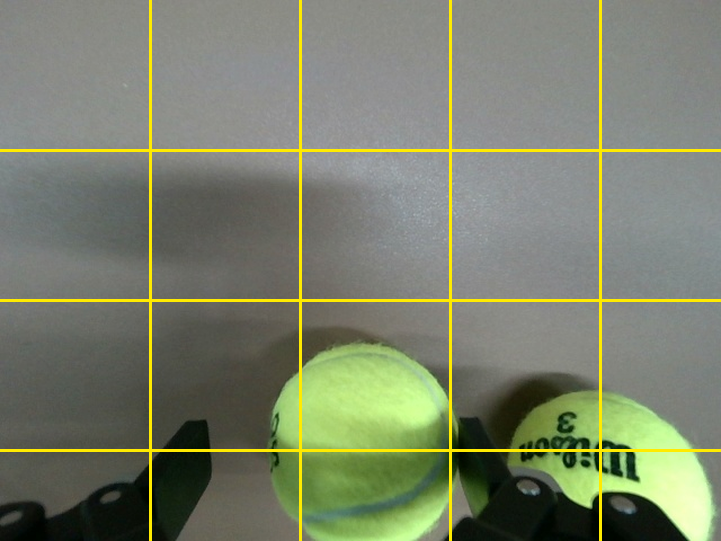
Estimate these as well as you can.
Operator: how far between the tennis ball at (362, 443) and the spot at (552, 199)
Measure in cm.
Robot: 12.7 cm.
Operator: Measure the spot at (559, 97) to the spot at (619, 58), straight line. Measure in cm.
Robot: 3.0 cm.
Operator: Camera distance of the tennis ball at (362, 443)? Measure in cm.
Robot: 13.2 cm.
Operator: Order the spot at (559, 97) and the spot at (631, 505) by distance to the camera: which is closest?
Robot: The spot at (631, 505).
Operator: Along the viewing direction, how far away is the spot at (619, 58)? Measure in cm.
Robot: 18.0 cm.
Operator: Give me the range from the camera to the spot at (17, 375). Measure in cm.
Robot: 17.2 cm.
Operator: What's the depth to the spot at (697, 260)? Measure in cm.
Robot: 19.6 cm.
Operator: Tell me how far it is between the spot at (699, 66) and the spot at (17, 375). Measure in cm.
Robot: 30.9 cm.
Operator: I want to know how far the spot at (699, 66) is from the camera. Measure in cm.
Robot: 18.4 cm.
